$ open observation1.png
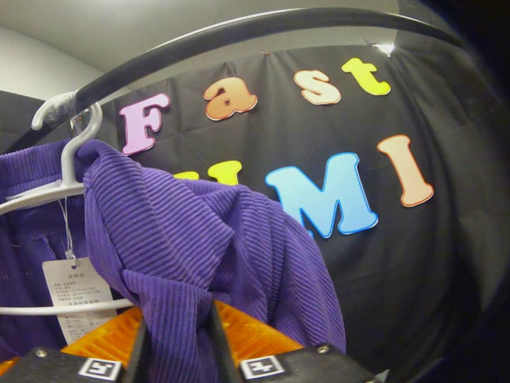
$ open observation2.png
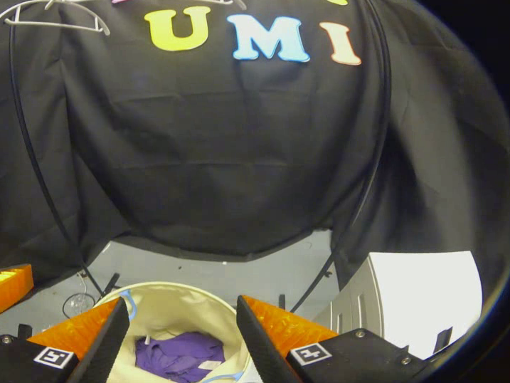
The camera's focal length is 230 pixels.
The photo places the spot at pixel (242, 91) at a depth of 88.9 cm.
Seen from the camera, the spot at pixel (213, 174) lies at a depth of 106.4 cm.
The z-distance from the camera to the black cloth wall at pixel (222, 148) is 100.1 cm.
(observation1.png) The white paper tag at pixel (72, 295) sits 10.6 cm from the camera.
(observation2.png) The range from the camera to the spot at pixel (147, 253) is 133.9 cm.
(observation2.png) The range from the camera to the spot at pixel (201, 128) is 94.7 cm.
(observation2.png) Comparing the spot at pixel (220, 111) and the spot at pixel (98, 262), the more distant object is the spot at pixel (98, 262).
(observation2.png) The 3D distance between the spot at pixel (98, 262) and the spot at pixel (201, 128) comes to 121.0 cm.
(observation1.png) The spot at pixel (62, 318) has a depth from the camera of 9.6 cm.
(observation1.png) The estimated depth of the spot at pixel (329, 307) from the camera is 17.3 cm.
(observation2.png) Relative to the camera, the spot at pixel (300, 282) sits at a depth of 132.5 cm.
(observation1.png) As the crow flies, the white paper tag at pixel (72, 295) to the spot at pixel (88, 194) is 8.7 cm.
